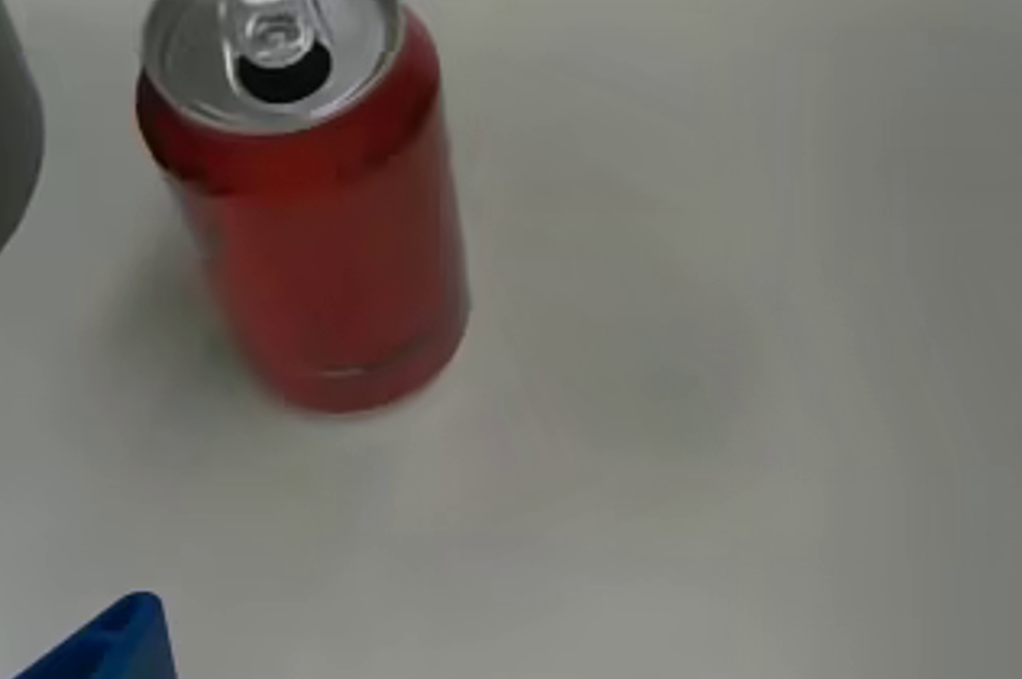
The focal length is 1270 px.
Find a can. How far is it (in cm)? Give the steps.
Pixel: (305, 134)
Edges: (192, 228), (442, 114)
Span in pixels = √((442 − 192)² + (228 − 114)²) = 275 px
Physical span ≈ 6.0 cm
Distance = focal length × physical span / span in pixels = 1270 × 6.0 / 275 = 27.7 cm
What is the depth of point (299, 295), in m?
0.29
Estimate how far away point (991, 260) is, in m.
0.40
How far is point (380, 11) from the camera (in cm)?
27.3
